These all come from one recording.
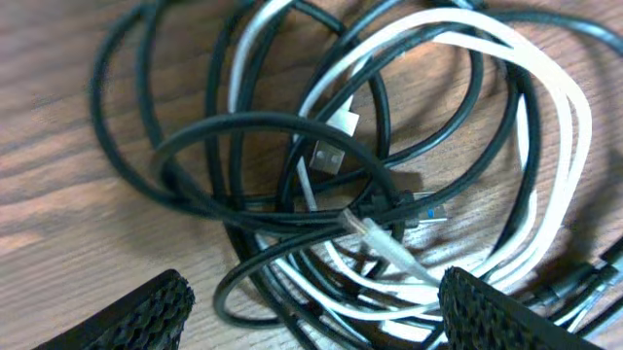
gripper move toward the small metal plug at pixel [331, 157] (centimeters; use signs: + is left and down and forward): (-1, -2, +5)
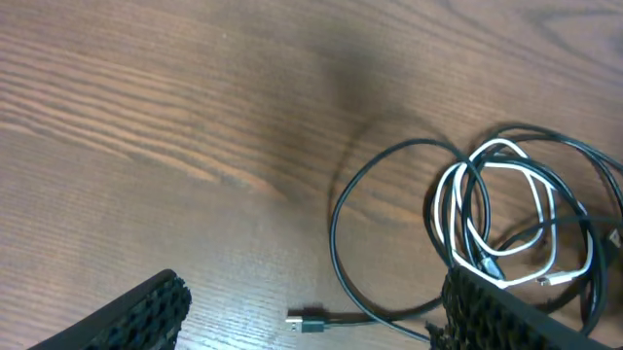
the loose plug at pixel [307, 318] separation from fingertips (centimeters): 17
